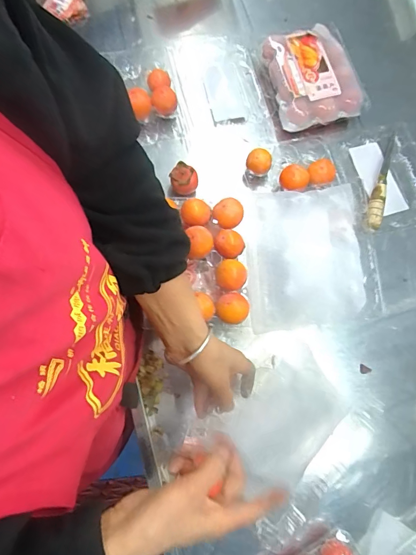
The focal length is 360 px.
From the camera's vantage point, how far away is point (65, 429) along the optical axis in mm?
252

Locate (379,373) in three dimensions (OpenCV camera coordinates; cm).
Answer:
(26.6, 15.0, 56.8)

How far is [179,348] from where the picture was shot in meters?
0.40

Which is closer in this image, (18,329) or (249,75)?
(18,329)

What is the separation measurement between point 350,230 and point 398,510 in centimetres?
40.1

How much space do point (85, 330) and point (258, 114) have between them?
0.56m

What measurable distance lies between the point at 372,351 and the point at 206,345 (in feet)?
1.04

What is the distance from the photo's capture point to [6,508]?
0.19 m

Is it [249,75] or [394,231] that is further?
[249,75]

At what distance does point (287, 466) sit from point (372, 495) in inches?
5.85

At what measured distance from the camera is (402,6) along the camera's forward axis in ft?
2.51

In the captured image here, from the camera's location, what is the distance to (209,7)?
0.75 metres

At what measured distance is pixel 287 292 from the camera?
49.3cm

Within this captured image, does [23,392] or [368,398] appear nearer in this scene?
[23,392]

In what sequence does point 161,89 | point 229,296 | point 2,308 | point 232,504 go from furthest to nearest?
point 161,89, point 229,296, point 232,504, point 2,308

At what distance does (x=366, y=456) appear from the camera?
0.53 metres

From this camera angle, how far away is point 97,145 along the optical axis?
11.85 inches

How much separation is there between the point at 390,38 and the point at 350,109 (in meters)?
0.25

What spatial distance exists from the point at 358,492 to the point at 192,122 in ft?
2.13

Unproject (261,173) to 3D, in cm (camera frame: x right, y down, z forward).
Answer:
(8.9, -17.4, 61.7)

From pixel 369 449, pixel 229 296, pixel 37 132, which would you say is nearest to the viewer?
pixel 37 132

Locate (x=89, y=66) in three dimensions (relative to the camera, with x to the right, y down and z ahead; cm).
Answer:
(-9.4, -16.6, 28.9)

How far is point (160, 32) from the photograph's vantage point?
72.9cm
